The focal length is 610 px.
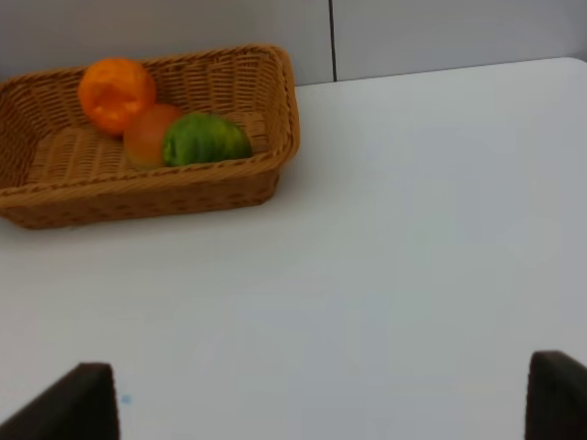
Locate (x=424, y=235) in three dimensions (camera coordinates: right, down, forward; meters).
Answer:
(0.110, 0.013, 0.512)

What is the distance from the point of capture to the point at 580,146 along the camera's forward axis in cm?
56.9

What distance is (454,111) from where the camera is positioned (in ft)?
2.06

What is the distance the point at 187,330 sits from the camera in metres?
0.47

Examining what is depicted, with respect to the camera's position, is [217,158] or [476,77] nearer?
[217,158]

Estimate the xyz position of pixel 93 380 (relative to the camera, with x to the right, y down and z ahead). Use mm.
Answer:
(-35, 28, 108)

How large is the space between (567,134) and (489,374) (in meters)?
0.28

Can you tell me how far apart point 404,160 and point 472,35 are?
17.1 cm

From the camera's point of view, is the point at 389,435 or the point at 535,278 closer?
the point at 389,435

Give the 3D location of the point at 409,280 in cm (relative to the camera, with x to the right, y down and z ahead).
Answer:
(9.1, 4.8, 48.0)

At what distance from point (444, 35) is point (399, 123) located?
0.11 meters

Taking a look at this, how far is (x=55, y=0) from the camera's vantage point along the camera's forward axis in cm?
59.4

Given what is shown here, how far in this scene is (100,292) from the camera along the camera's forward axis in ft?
1.66

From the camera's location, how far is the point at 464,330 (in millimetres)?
442

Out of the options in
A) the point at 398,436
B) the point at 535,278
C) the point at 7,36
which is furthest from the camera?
the point at 7,36

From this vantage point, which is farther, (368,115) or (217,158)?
(368,115)

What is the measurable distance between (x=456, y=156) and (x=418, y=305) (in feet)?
0.59

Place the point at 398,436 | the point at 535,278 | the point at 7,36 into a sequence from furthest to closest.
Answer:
1. the point at 7,36
2. the point at 535,278
3. the point at 398,436

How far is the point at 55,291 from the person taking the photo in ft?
1.68

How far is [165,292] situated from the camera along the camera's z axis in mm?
498

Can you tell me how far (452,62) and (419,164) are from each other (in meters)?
0.16

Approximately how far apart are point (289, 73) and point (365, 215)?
15.9 cm

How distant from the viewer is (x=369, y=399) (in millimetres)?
411
